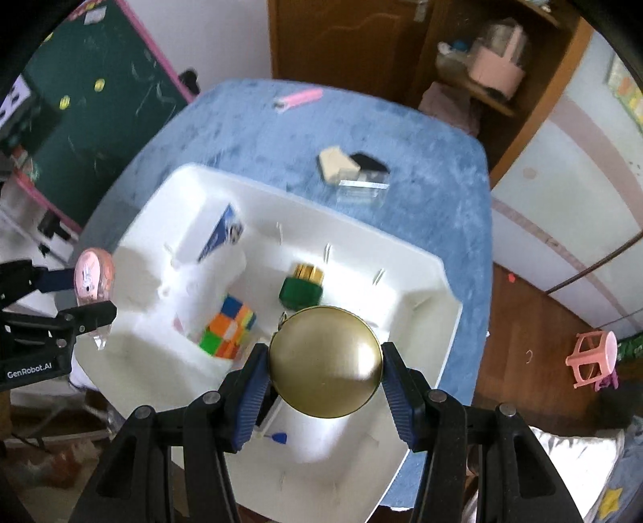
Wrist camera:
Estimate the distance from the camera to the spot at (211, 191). 9.4 inches.
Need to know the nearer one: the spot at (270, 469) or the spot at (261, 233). The spot at (270, 469).
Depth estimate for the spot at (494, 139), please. 23.7 inches.
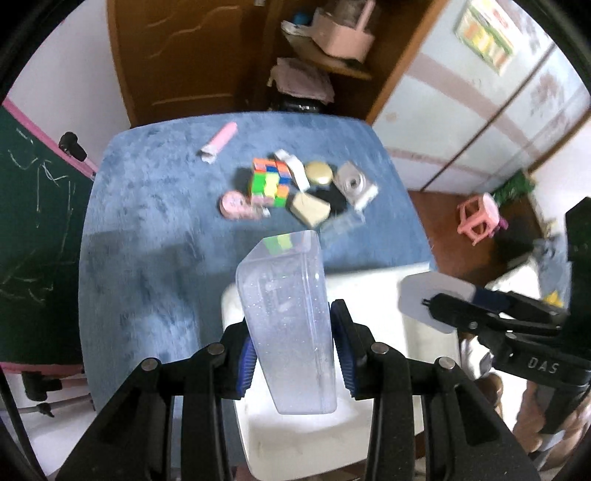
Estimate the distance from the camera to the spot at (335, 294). 12.8 inches.
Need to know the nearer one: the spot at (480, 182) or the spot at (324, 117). The spot at (324, 117).
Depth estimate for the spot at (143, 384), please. 2.1 inches.
